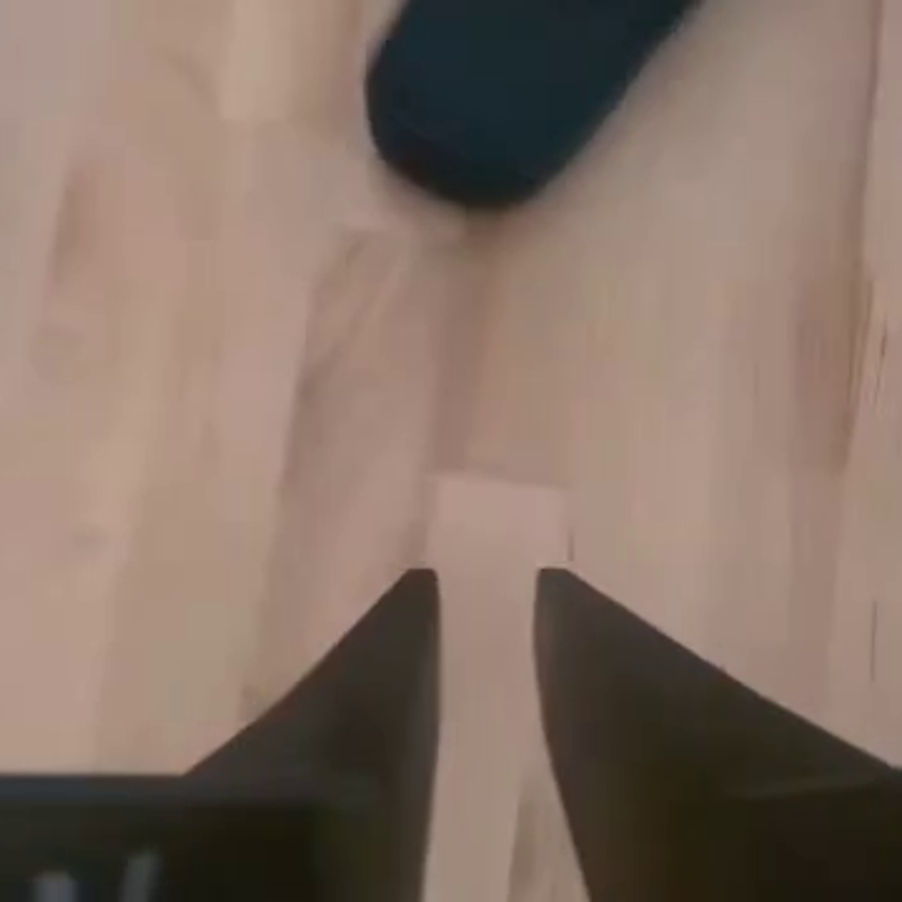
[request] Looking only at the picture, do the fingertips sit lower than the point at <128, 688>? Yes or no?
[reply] No.
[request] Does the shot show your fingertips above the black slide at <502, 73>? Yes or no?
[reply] No.
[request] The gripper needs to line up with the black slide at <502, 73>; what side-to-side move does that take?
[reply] 1.5 centimetres right.
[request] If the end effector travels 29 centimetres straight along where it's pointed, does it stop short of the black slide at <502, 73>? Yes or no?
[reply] No.
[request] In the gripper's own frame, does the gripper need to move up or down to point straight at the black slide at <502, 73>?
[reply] Up.
